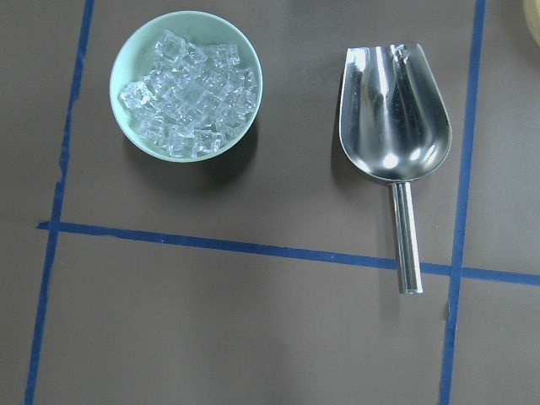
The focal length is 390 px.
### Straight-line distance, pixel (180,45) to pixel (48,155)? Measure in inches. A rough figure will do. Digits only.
7

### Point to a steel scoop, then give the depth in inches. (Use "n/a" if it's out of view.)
(394,126), 14 in

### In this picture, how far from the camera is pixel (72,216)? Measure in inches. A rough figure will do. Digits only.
16

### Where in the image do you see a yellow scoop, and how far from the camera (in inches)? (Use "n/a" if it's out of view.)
n/a

